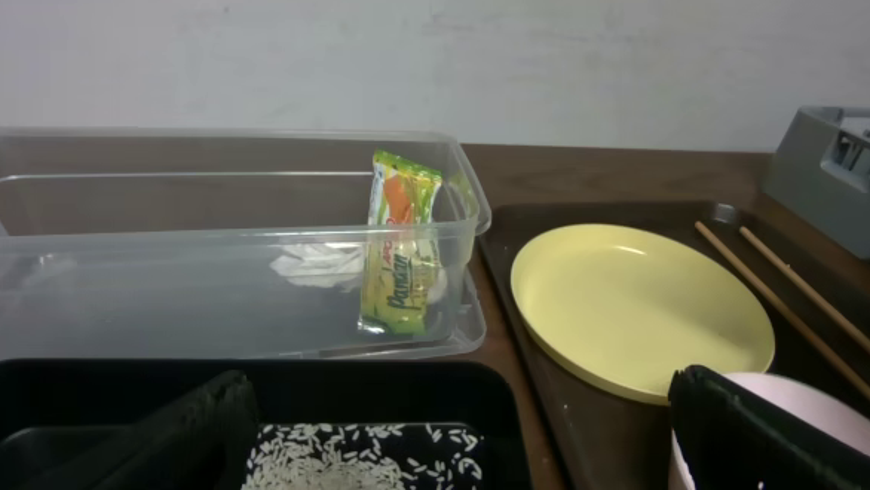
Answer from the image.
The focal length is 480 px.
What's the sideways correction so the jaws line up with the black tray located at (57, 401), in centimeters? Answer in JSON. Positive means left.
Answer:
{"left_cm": 20.3}
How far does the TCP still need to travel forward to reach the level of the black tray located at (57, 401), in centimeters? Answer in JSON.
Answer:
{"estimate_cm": 10.5}
